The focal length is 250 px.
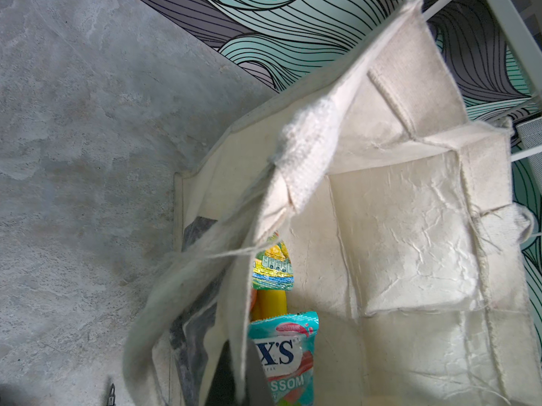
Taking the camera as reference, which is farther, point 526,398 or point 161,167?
point 161,167

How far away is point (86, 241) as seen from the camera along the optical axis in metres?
0.250

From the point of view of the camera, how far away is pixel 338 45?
55.6 cm

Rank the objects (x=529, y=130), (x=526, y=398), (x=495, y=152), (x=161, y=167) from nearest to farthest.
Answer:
1. (x=495, y=152)
2. (x=526, y=398)
3. (x=161, y=167)
4. (x=529, y=130)

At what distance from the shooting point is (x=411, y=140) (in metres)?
0.181

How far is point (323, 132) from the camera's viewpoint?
91mm

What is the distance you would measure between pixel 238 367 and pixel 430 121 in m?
0.167

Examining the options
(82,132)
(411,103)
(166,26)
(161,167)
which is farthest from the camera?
(166,26)

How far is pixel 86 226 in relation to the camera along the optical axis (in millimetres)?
254

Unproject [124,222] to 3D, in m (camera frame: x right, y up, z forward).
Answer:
(-0.179, -0.022, 0.283)

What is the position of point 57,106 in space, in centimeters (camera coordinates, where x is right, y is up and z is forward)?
(-25.7, 10.9, 27.0)

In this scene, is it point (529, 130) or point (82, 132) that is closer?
point (82, 132)

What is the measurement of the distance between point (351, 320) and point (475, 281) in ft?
0.432

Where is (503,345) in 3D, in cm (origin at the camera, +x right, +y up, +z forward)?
(19.5, -11.4, 24.4)

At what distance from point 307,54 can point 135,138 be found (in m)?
0.414

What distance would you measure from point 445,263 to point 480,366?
0.287ft

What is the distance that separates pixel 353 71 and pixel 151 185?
292 mm

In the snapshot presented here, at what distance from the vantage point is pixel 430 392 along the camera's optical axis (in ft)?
0.875

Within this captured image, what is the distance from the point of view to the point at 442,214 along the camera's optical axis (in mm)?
250

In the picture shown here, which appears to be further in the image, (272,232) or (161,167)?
(161,167)

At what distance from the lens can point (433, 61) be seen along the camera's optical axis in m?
0.141

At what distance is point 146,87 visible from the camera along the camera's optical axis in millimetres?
362

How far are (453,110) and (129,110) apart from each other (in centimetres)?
35.5
